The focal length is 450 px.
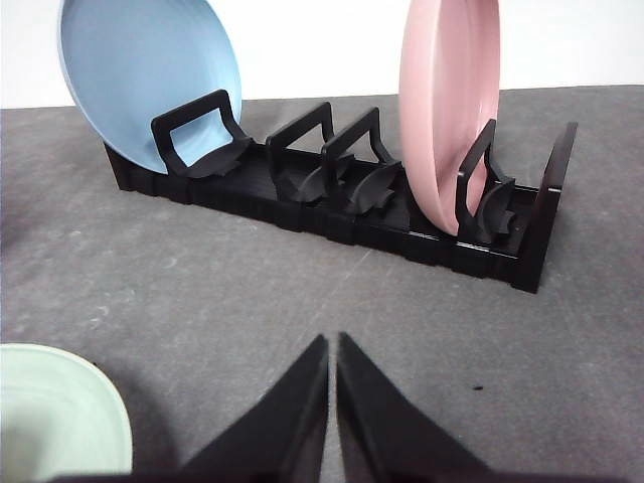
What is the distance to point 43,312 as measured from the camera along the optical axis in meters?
0.316

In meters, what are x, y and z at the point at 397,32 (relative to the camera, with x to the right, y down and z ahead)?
(0.095, -0.293, 0.646)

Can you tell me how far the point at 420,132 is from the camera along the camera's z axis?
0.260 m

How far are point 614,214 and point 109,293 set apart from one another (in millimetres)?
407

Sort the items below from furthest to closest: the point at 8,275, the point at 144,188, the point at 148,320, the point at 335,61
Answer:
the point at 335,61 > the point at 144,188 > the point at 8,275 > the point at 148,320

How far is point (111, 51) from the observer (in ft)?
1.352

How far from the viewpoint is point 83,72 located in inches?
14.98

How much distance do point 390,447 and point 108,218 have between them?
0.412m

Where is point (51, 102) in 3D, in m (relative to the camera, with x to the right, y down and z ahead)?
(-0.443, -0.220, 0.726)

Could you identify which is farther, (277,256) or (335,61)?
(335,61)

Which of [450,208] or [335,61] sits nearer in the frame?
[450,208]

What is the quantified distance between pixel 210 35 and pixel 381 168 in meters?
0.245

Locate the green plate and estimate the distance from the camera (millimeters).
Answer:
(50,413), 240 millimeters

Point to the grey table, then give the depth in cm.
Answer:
(202, 273), 34.6 cm

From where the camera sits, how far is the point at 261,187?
446 millimetres

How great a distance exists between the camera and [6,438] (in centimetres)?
23.2

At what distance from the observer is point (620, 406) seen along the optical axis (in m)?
0.235

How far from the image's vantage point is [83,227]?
16.09 inches

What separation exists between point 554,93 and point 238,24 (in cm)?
46.2
